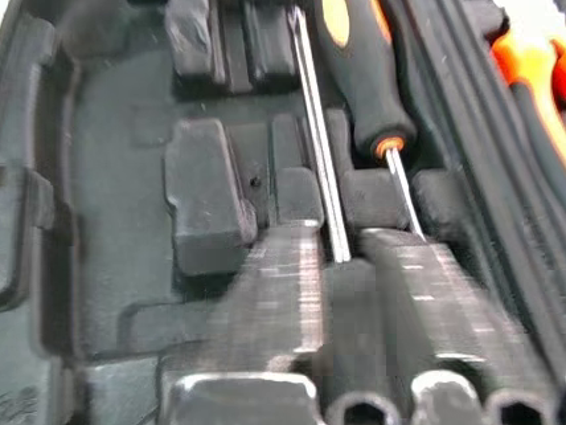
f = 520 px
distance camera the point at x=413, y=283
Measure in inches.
~3.4 in
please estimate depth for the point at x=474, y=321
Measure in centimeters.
~7.6 cm
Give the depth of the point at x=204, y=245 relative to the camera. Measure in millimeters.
~140 mm
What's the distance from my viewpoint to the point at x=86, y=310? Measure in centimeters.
~14.7 cm
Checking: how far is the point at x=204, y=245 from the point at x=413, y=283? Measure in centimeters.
~6.8 cm
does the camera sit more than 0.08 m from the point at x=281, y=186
Yes
